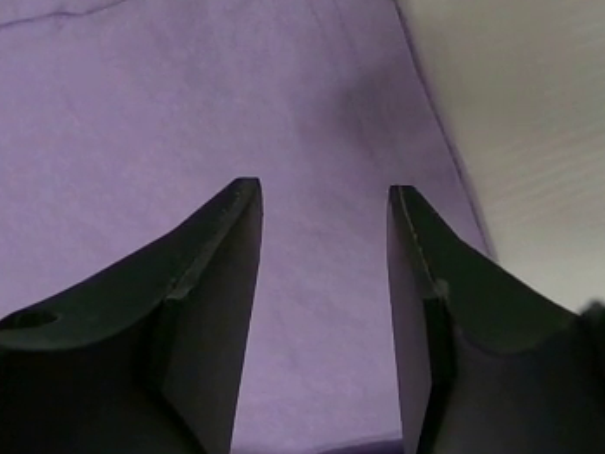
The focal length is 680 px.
side-to-side offset of the lavender cloth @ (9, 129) from fingertips
Report lengths in centimeters.
Answer: left 9.9 cm
How much more forward travel do the fingers need to be level with the lavender cloth in centimeters?
Answer: 4.8 cm
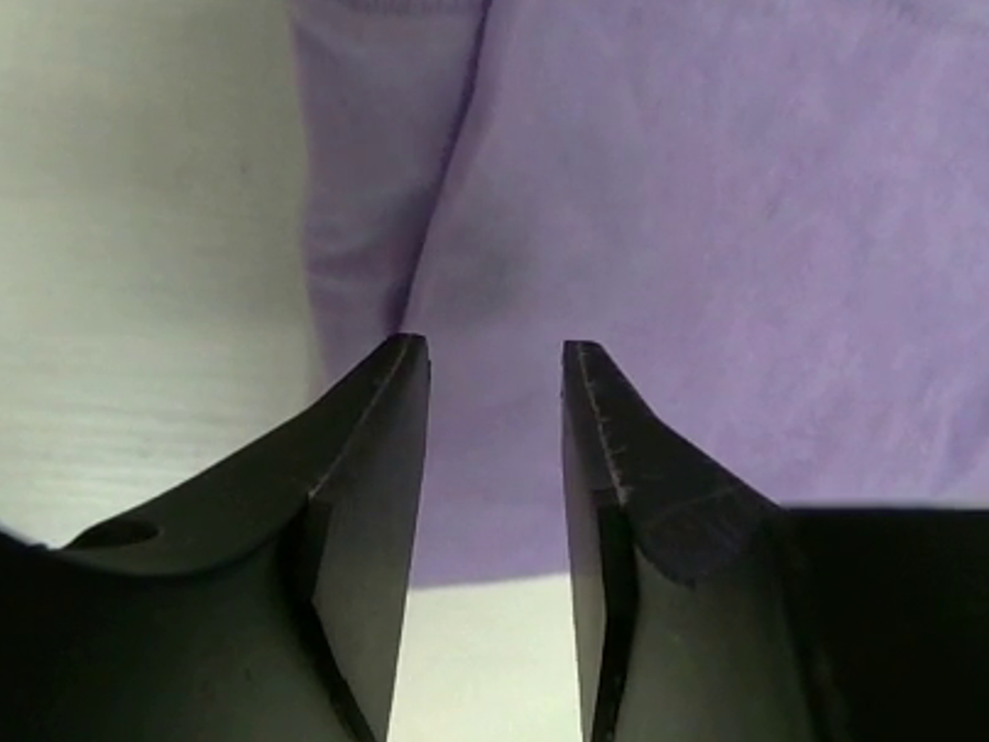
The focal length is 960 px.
side-to-side offset of the lavender cloth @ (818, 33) from fingertips
Report lengths in centimeters.
Answer: right 5.2 cm
How much more forward travel do the fingers need to be level with the lavender cloth in centimeters?
Answer: 4.3 cm
